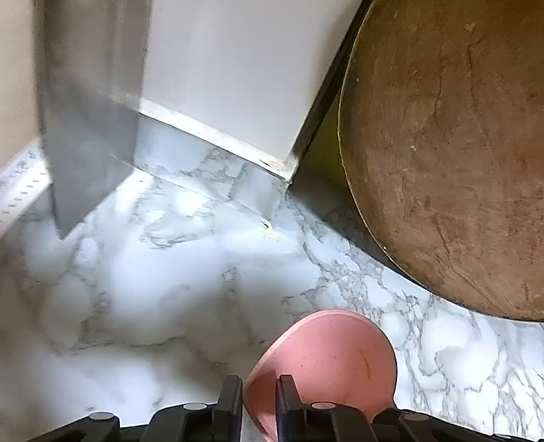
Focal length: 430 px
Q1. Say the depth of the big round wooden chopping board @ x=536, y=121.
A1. 224 mm

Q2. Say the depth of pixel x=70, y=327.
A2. 244 mm

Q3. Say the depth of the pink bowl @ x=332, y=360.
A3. 166 mm

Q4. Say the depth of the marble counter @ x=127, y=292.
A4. 274 mm

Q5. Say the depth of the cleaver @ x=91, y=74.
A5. 230 mm

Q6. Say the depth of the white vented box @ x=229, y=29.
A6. 261 mm

